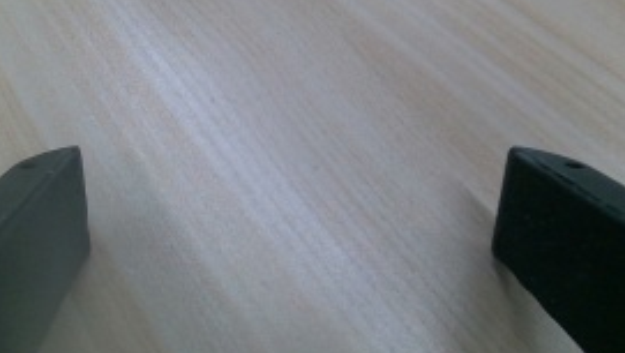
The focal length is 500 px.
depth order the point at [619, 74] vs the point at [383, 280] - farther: The point at [619, 74].
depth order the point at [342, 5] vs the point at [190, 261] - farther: The point at [342, 5].
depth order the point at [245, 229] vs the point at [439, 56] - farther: The point at [439, 56].
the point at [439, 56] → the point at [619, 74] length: 44 millimetres.
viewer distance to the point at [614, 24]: 141 millimetres.
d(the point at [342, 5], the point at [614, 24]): 72 millimetres.
